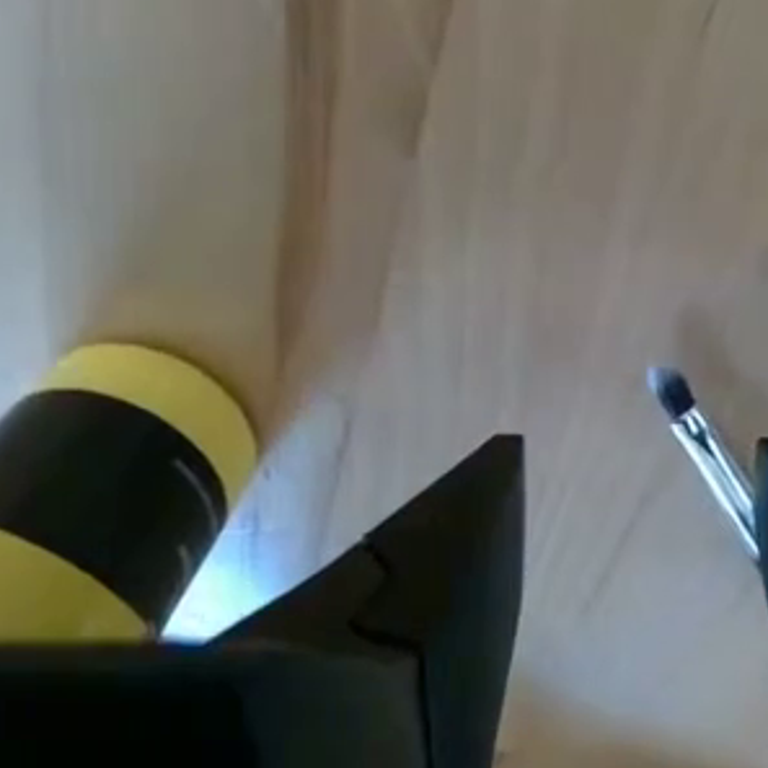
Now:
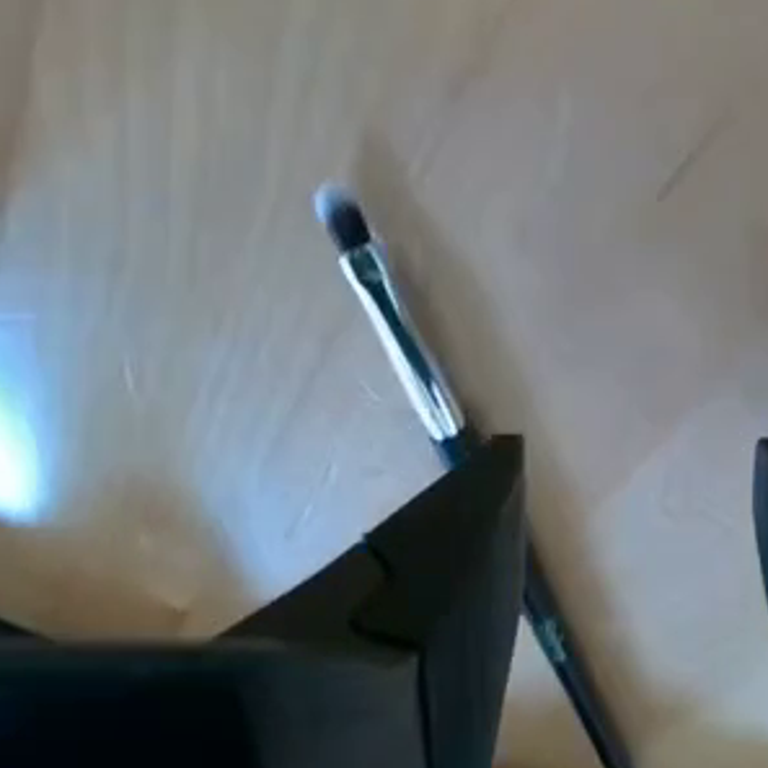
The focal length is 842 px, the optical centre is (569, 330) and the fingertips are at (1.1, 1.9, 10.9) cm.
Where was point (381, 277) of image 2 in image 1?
[703, 433]
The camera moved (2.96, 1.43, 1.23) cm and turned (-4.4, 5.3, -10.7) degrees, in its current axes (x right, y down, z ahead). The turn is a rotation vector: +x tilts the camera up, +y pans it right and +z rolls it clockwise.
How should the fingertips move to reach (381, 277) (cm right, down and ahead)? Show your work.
Match in image 1: (703, 433)
Lens distortion: small
Without the rotation = (703, 433) rotated by (4.4, -5.3, 10.7) degrees = (609, 383)
Shift in x = 609 - 381 = 228 px
Pixels from centre = 609 - 569 = 40 px
Depth = (focal length · move right - pixels from centre · move ahead) / shift = (842 · 2.96 - 40 · 1.23) / 228 = (2492.32 - 49.2) / 228 = 2443.12 / 228 = 10.7 cm
Right of the camera = (x - centre x) · depth / focal length = (381 - 569) · 10.7 / 842 = -2.4 cm
Down from the camera = (y - centre y) · depth / focal length = (277 - 330) · 10.7 / 842 = -0.7 cm
Offset = (right, down, depth) - fingertips = (-2.4, -0.7, 10.7) - (1.1, 1.9, 10.9) = (-3.5, -2.6, -0.2) cm
Between the fingers? no
